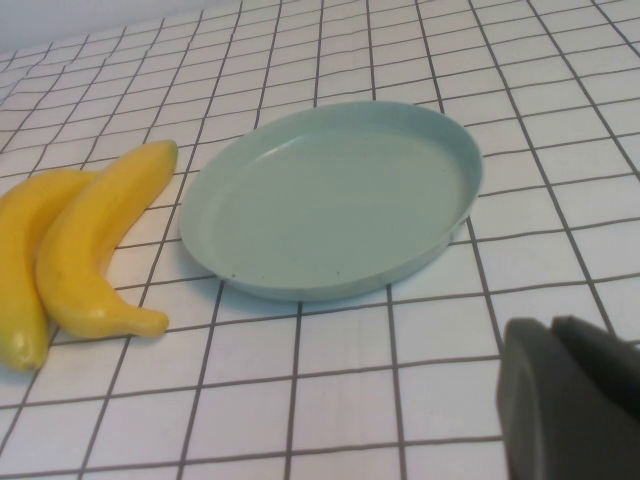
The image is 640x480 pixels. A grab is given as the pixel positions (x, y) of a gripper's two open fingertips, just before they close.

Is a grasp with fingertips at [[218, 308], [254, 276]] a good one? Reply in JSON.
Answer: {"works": true}

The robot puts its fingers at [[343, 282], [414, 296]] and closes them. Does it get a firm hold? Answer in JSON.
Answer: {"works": false, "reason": "off_balance"}

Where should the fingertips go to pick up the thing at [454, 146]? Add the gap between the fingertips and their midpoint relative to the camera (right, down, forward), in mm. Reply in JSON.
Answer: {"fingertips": [[423, 224], [483, 245]], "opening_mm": 41, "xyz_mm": [78, -11, 355]}

